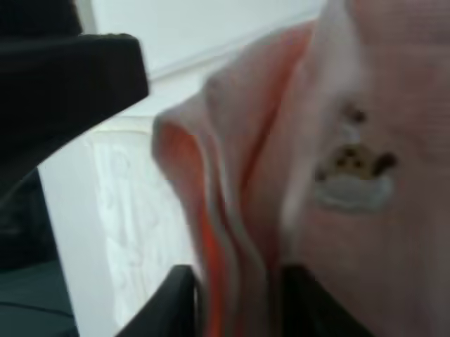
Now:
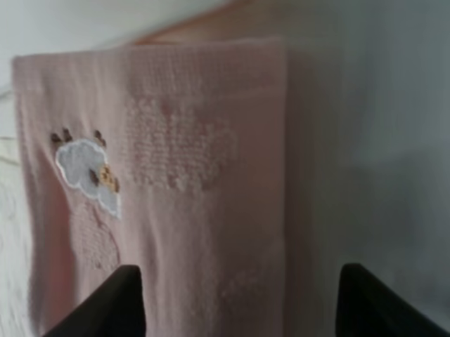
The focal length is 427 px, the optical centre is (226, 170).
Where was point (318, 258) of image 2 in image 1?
out of view
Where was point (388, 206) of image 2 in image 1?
out of view
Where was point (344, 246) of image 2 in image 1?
out of view
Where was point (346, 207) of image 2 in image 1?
out of view
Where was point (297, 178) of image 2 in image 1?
out of view
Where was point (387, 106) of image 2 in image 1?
out of view
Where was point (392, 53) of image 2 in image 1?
out of view
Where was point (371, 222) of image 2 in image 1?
out of view
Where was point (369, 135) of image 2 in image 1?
out of view
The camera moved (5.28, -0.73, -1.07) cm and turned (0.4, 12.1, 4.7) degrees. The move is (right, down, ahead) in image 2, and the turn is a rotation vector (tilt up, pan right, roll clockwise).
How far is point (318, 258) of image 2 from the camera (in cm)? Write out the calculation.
Match in image 1: out of view, so can't triangulate
Depth: about 15.4 cm
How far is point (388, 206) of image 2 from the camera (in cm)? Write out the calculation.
Match in image 1: out of view, so can't triangulate
Depth: about 13.1 cm
